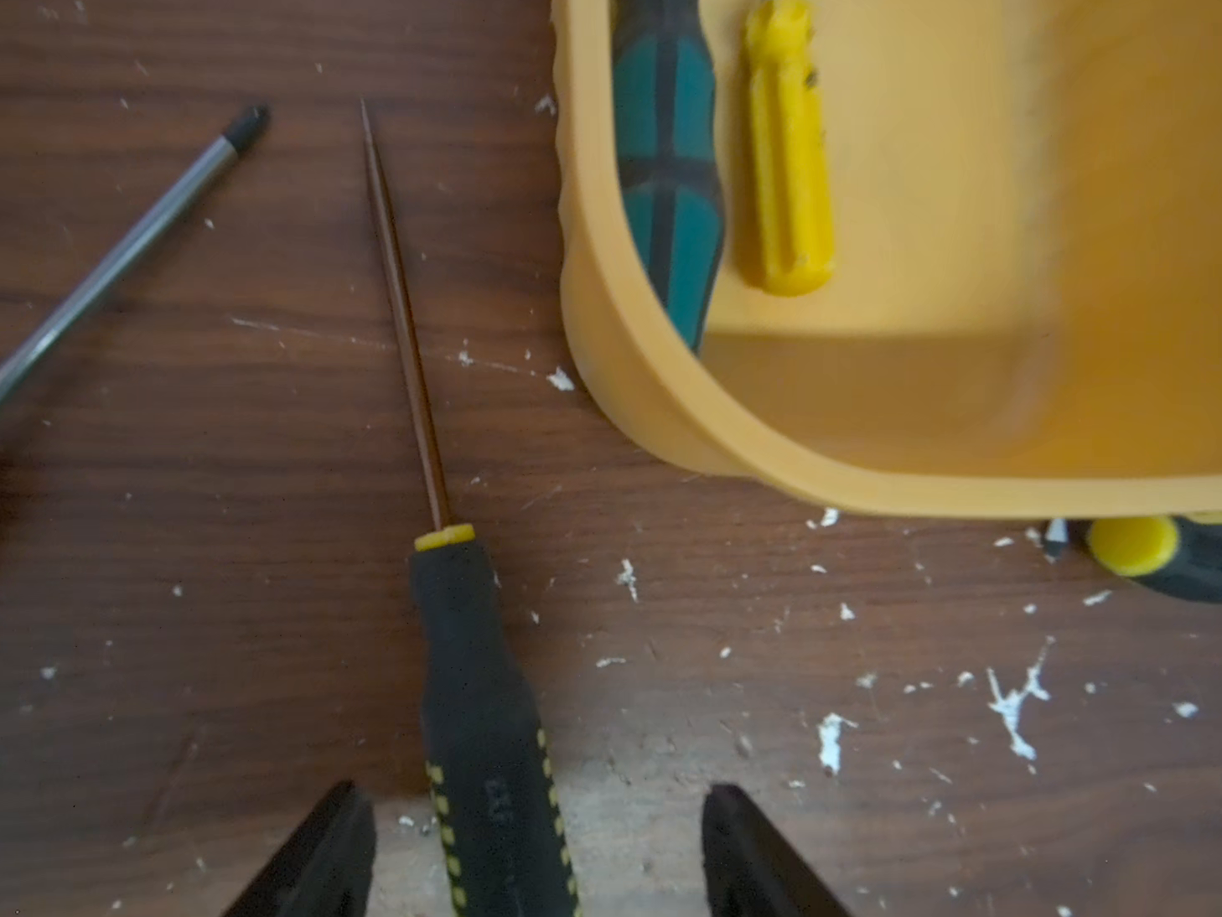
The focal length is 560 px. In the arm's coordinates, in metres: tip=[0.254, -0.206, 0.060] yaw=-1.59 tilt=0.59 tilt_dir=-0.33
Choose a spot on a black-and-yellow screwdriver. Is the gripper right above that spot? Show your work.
Black-and-yellow screwdriver: pixel (489, 739)
Spot straight below the gripper: (514, 756)
Error right in the picture ≈ -0.005 m
Error up in the picture ≈ 0.003 m
Picture right, in the arm's axes = (cos(yaw), sin(yaw)) = (cos(-1.59), sin(-1.59)) = (-0.019, -1.000)
Picture up, in the arm's axes = (-sin(yaw), cos(yaw)) = (1.000, -0.019)
Move = error right × picture right + error up × picture up = -0.005 × (-0.019, -1.000) + 0.003 × (1.000, -0.019) = (0.003, 0.005) m
Goal = tip + move = (0.254, -0.206) + (0.003, 0.005) = (0.257, -0.201) m
Distance to move = √(0.003² + 0.005²) = 0.006 m
Lined up (within 0.02 m)? 0.006 < 0.02, so yes
